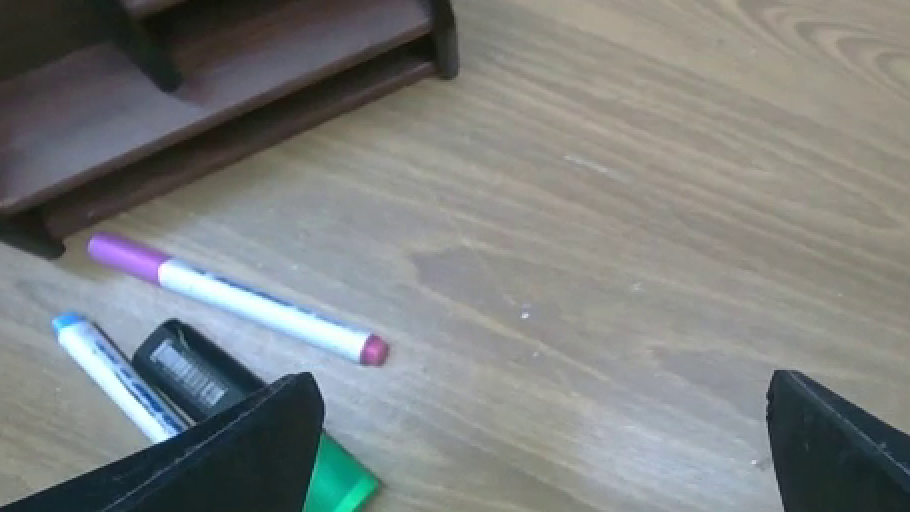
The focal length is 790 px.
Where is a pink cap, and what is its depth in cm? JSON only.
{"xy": [119, 253], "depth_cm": 30.9}
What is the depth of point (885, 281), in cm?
34.8
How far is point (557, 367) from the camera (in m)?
0.326
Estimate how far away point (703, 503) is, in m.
0.321
